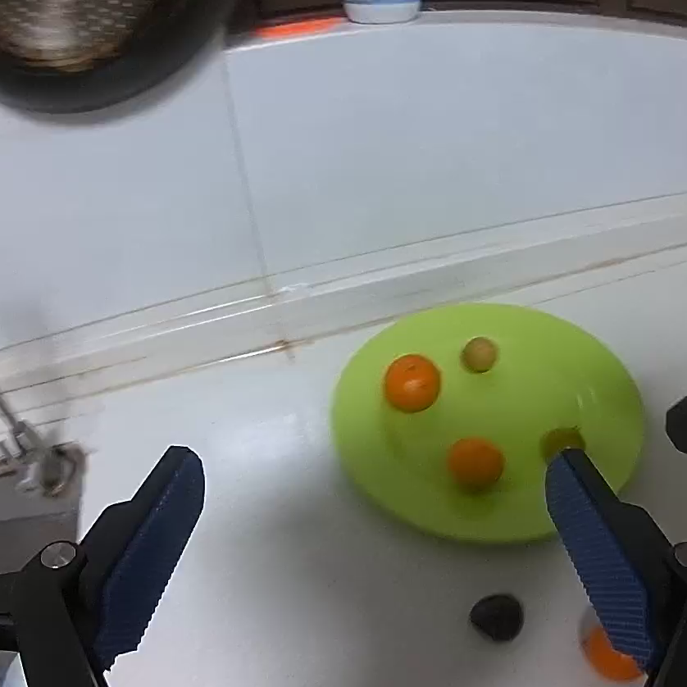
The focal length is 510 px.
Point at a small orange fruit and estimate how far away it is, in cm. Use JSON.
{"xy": [410, 378], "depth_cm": 34.1}
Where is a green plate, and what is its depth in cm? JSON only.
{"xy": [551, 378], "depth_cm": 36.6}
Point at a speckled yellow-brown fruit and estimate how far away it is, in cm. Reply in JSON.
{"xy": [483, 352], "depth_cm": 36.7}
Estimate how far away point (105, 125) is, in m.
0.29
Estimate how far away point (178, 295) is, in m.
0.39
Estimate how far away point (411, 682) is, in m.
0.21
